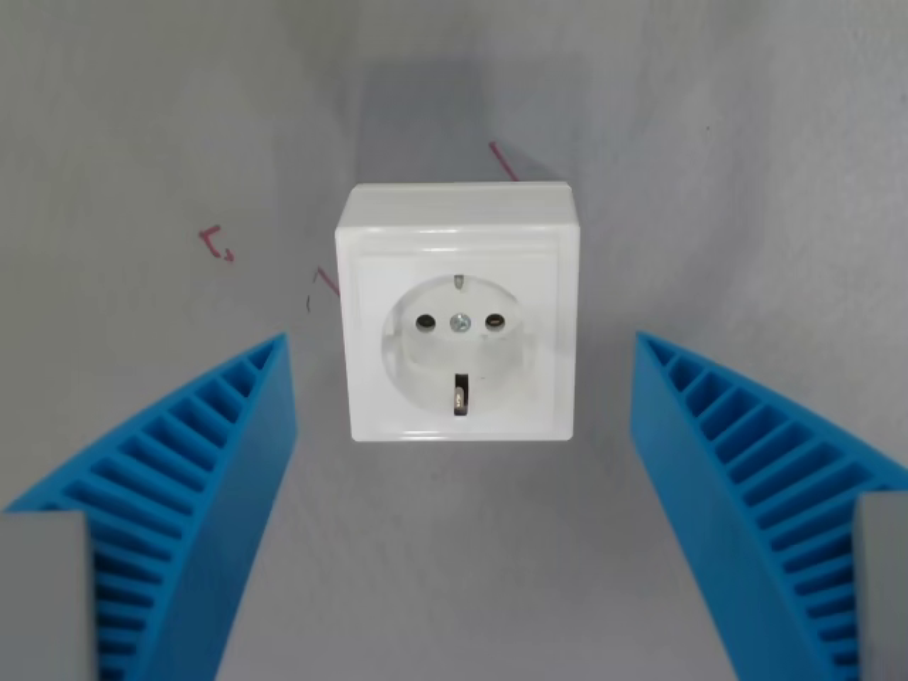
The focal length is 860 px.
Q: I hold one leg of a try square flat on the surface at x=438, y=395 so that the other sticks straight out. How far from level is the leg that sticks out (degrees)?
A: 23
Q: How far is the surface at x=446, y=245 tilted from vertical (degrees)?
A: 77
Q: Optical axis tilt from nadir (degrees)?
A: 23
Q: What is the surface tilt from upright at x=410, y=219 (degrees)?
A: 2
